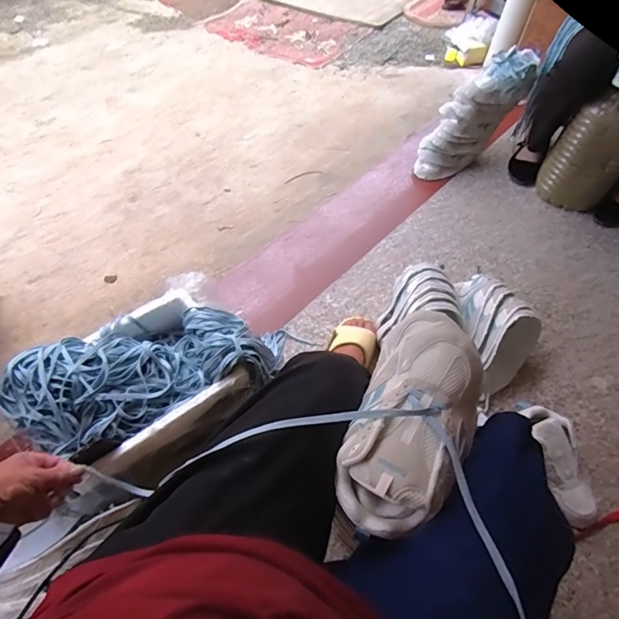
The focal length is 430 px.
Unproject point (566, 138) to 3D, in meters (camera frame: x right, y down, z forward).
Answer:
(0.703, -0.469, 1.167)

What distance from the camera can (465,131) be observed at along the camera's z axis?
1.243m

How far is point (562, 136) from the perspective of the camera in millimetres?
1175

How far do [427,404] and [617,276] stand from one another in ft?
3.237

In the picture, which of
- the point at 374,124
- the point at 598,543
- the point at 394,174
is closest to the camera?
the point at 598,543

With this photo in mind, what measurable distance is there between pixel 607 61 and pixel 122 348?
1.231 metres

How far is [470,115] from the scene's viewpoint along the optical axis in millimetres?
1213

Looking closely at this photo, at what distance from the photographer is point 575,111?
110.1cm

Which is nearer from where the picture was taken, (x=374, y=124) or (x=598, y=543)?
(x=598, y=543)

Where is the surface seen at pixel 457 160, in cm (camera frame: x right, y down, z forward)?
(45.4, -45.8, 131.1)

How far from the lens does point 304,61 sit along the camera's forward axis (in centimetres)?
185.8

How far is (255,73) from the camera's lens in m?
1.788

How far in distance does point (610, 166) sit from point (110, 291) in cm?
137.0

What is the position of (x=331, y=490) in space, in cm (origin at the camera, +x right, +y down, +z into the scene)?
(2.4, 19.7, 46.2)

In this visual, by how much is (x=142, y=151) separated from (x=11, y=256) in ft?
1.857

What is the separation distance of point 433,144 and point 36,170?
1366mm

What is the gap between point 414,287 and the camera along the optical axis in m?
0.941

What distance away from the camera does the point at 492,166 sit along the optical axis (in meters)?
1.348

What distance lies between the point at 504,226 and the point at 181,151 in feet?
3.618

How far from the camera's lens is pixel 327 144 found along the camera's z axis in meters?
1.461

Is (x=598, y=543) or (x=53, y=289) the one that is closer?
(x=598, y=543)

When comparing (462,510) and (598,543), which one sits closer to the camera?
(462,510)

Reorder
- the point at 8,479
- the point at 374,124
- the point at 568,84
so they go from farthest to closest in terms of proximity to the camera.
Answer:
1. the point at 374,124
2. the point at 568,84
3. the point at 8,479
